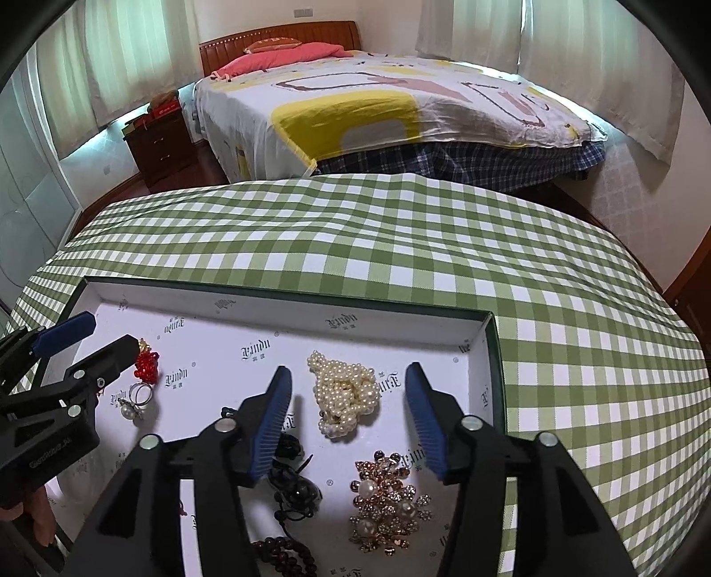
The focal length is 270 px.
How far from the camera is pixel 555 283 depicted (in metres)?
0.172

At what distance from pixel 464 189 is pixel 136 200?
53.6 cm

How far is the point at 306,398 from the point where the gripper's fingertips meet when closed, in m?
0.027

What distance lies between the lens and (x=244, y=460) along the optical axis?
6.4 centimetres

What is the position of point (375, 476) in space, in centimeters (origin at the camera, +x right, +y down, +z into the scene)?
(1.3, 7.8, 10.5)

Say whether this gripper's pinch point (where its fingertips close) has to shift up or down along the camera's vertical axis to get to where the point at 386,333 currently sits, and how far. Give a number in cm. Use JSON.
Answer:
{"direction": "up", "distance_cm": 2.1}

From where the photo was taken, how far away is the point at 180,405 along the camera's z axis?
0.135 m

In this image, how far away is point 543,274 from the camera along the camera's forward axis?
18.5 cm

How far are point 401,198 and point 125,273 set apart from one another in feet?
0.995

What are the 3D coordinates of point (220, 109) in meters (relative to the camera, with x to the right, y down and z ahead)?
(-0.324, -0.506, 0.511)

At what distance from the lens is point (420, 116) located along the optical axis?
325 mm

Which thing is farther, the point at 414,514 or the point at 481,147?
the point at 481,147

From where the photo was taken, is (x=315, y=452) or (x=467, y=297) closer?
(x=315, y=452)

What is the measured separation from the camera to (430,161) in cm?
38.1

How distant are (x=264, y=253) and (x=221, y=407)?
111mm

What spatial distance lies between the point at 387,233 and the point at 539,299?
0.134 m

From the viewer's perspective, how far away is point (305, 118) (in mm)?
276

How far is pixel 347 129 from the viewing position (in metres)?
0.307

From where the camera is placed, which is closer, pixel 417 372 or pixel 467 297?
pixel 417 372

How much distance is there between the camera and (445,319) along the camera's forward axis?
0.422ft

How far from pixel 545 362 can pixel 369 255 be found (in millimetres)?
139

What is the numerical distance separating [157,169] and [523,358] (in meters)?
2.200

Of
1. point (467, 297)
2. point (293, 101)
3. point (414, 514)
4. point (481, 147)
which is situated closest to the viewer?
point (414, 514)

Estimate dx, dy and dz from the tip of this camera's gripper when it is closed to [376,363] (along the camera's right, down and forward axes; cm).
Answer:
(1.5, -0.4, 1.7)

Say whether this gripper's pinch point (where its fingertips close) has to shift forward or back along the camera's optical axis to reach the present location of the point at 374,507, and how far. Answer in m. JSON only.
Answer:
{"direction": "back", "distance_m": 0.034}

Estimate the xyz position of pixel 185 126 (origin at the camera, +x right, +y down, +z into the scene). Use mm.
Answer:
(-1112, -1234, 1326)

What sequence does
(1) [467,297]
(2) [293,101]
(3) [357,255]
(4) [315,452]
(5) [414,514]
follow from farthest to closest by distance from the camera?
(2) [293,101] → (3) [357,255] → (1) [467,297] → (4) [315,452] → (5) [414,514]
